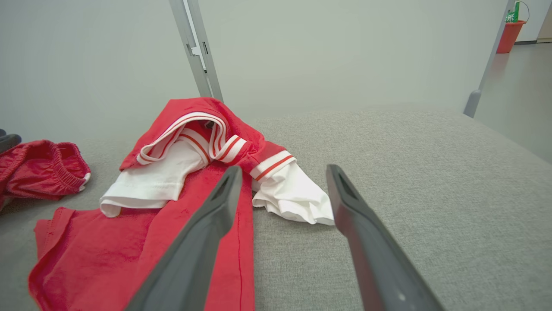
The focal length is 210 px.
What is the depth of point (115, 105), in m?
0.776
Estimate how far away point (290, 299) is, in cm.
16.5
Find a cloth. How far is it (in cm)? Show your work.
Location: (45, 169)
Endpoints: (40, 140), (46, 198)
Apparent span = √((46 − 40)² + (198 − 140)²) = 58 px
Real span ≈ 8.0 cm
Depth = focal length × real span / apparent span = 210 × 8.0 / 58 = 29.0 cm
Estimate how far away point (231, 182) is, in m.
0.094
